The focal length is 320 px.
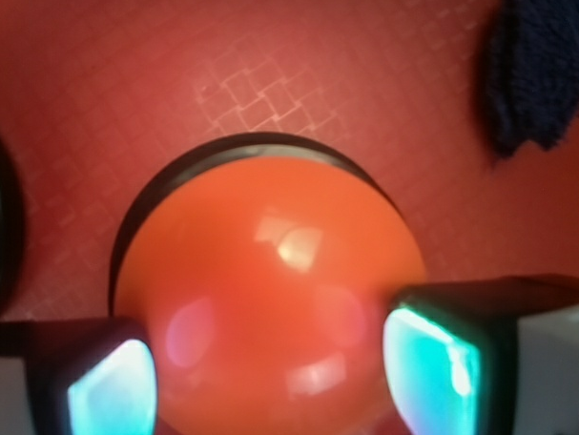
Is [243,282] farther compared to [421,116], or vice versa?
[421,116]

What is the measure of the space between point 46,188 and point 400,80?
11.6 centimetres

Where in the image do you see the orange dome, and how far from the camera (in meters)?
[269, 313], 0.069 meters

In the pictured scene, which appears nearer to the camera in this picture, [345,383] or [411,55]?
[345,383]

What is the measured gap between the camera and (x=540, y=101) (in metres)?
0.092

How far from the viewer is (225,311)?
0.067 metres

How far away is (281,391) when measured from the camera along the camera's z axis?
71 mm

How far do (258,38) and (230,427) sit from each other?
107mm

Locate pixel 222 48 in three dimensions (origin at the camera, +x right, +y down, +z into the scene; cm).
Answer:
(-2.0, -5.2, 9.4)

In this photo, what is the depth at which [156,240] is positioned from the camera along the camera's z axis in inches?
2.53

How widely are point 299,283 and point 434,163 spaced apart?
0.225 ft

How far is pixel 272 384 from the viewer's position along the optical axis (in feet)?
0.230

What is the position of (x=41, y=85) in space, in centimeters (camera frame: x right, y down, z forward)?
(-7.4, -4.0, 8.5)

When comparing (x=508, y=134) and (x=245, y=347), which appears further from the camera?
(x=508, y=134)

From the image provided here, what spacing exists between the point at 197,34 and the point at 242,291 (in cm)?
7.8

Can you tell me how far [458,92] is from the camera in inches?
4.25

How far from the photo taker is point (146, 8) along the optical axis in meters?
0.089

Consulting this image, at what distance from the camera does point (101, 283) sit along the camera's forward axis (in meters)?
0.091
